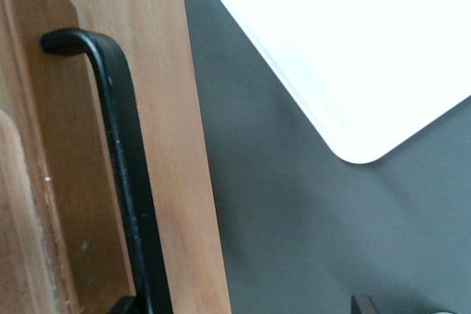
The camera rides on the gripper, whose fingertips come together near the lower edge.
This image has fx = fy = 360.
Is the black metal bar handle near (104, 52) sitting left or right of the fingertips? left
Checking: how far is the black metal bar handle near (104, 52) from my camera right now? about 13.0 cm
